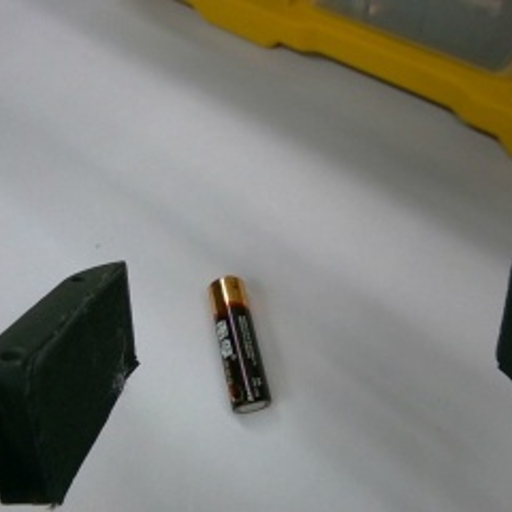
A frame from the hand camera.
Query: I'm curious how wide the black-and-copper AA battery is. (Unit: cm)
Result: 1.3 centimeters.
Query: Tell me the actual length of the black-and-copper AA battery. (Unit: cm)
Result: 4.9 centimeters.
